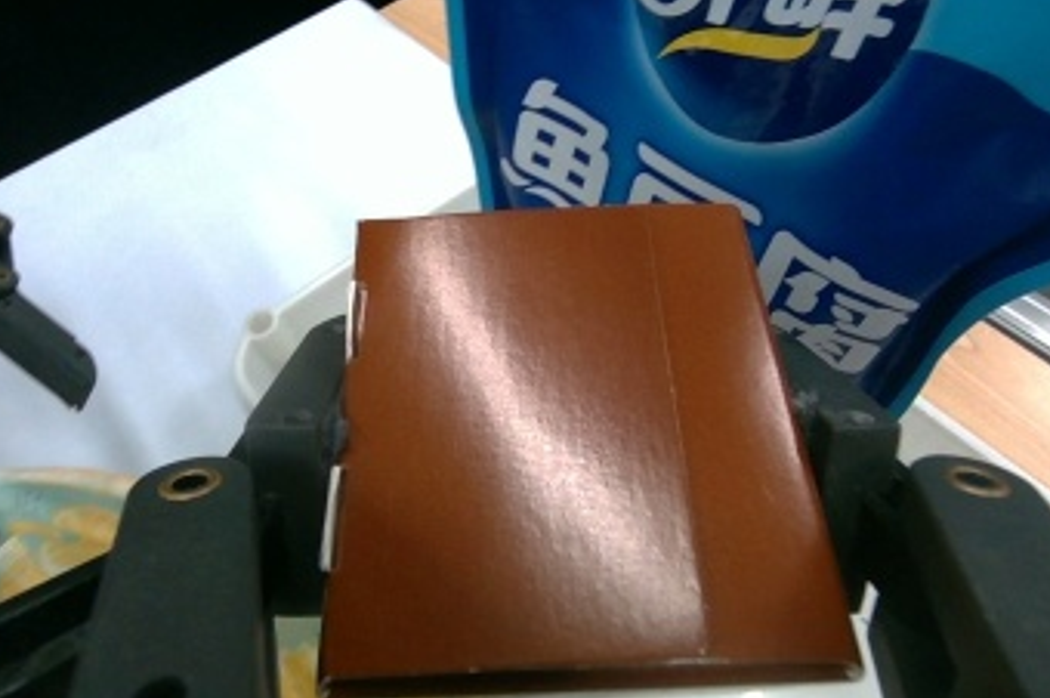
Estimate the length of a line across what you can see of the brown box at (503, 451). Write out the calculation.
True size ≈ 5.4 cm
Edges: (342, 457), (801, 440)
Apparent size = √((801 - 342)² + (457 - 440)²) = 459 px
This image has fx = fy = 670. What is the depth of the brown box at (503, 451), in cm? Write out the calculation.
Distance = focal length · true size / apparent size = 670 · 5.4 / 459 = 7.9 cm
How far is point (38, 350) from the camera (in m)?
0.22
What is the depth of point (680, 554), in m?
0.07
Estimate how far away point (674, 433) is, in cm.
7.9
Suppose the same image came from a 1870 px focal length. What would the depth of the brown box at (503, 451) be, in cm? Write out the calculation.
Distance = focal length · true size / apparent size = 1870 · 5.4 / 459 = 22.0 cm
